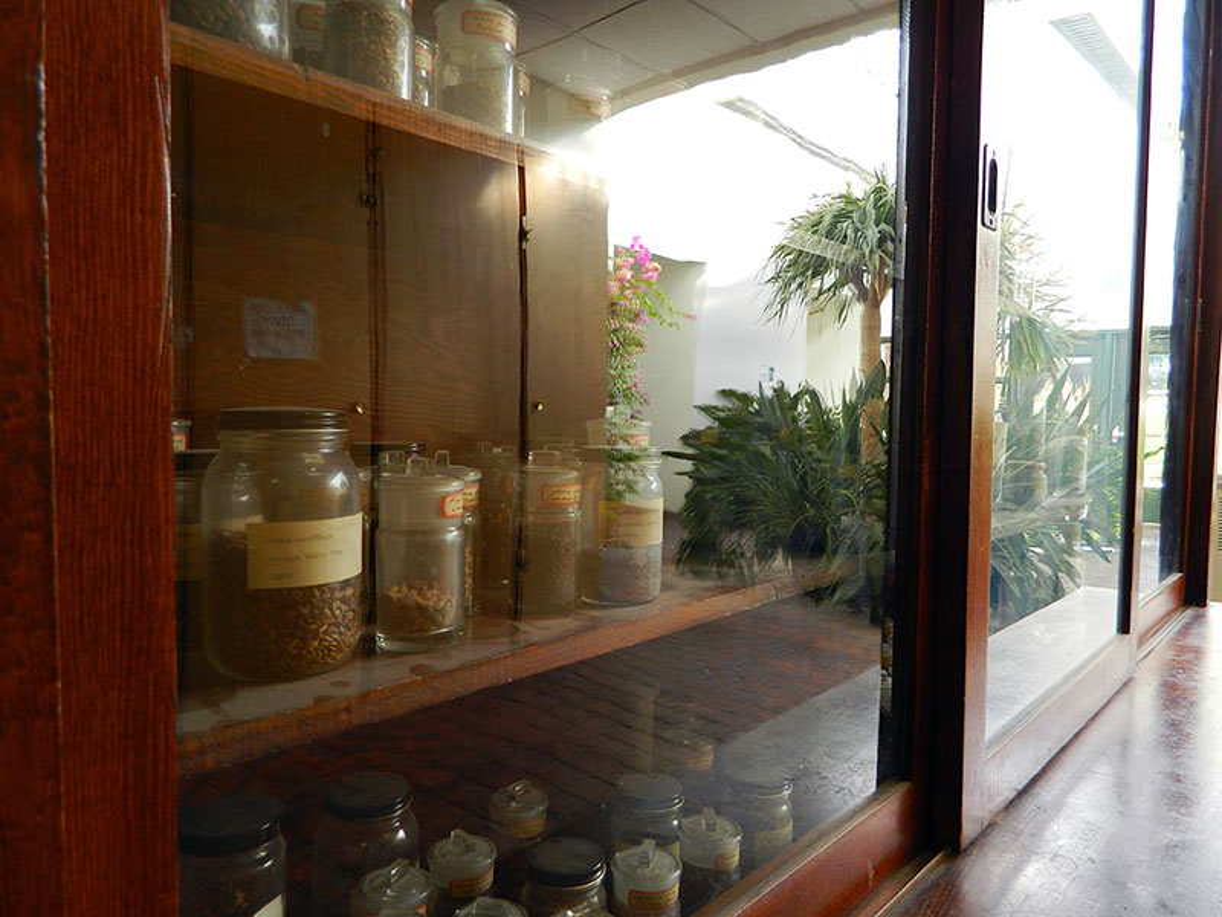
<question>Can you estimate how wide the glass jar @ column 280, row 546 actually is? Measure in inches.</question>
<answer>Something like 4.7in.</answer>
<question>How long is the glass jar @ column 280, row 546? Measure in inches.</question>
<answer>That's around 8.2in.</answer>
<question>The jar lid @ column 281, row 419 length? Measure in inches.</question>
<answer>About 4.0in, I think.</answer>
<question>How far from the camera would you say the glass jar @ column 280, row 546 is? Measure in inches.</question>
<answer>It's roughly 34.4in from the lens.</answer>
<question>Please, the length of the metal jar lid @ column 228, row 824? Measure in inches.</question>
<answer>My estimate is 3.0in.</answer>
